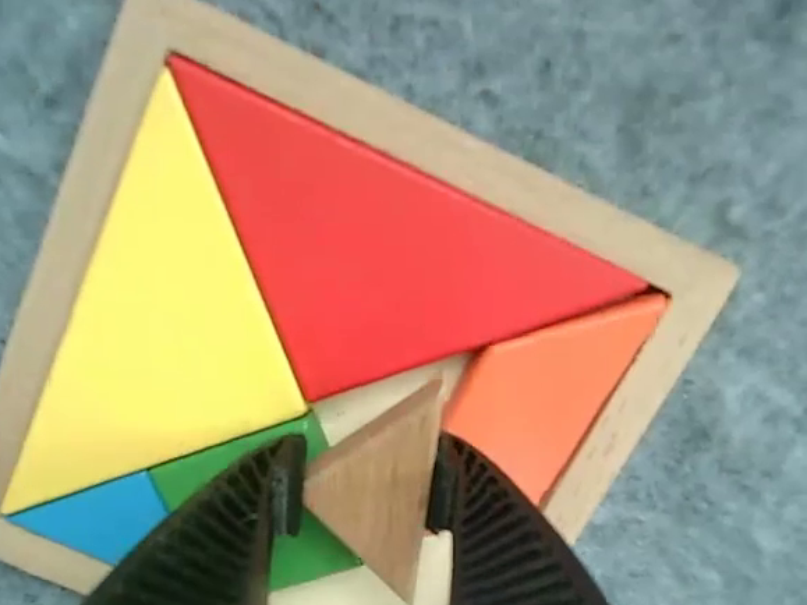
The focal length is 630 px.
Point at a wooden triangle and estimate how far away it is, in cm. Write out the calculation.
Pixel: (386, 508)
Edge pixels: (303, 476), (429, 491)
Size in pixels = √((429 − 303)² + (491 − 476)²) = 127 px
Physical size ≈ 2.3 cm
Distance = focal length × physical size / size in pixels = 630 × 2.3 / 127 = 11.4 cm
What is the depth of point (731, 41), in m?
0.118
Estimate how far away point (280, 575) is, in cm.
13.3
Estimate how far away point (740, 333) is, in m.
0.129
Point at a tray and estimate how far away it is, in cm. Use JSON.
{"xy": [85, 211], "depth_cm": 12.0}
